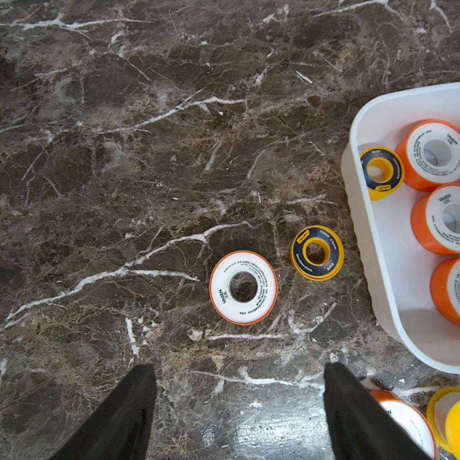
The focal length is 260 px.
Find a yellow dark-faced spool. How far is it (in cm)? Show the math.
Location: (318, 272)
Edge pixels: (317, 225), (317, 280)
Apparent size = 280 - 225 = 55 px
Actual size ≈ 5.6 cm
Distance = focal length · actual size / apparent size = 260 · 5.6 / 55 = 26.5 cm
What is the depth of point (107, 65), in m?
0.359
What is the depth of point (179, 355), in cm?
28.3
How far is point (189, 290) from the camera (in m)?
0.296
